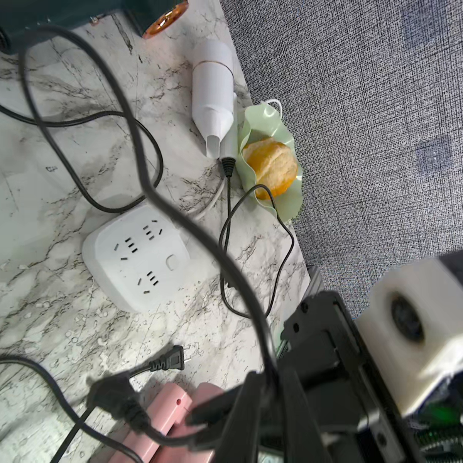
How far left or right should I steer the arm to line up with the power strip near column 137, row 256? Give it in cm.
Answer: Left 13.8 centimetres
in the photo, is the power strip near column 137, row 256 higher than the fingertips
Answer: Yes
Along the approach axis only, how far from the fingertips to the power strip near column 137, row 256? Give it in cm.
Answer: 17.5 centimetres
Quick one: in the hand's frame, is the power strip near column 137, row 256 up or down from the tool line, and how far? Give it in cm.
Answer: Down 5.5 centimetres
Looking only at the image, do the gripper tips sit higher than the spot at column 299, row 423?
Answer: Yes
